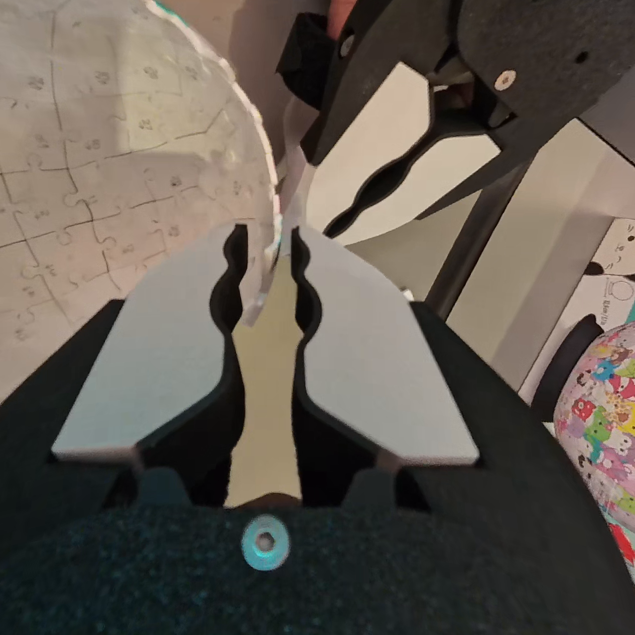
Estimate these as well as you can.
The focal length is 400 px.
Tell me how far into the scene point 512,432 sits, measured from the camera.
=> Maybe 0.074m.
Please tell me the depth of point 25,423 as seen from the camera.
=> Maybe 0.064m.
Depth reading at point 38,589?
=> Looks like 0.046m.
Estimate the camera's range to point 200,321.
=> Point 200,321 sits about 0.086m away.
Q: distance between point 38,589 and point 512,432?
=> That's roughly 0.069m.
